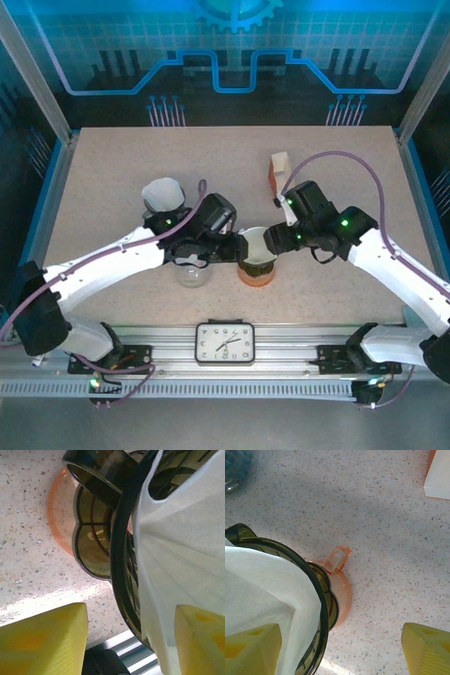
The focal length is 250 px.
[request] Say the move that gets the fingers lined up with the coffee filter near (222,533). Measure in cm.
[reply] 4.8 centimetres to the right, then 1.0 centimetres up
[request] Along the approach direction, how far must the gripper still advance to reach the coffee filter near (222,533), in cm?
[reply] 4.8 centimetres
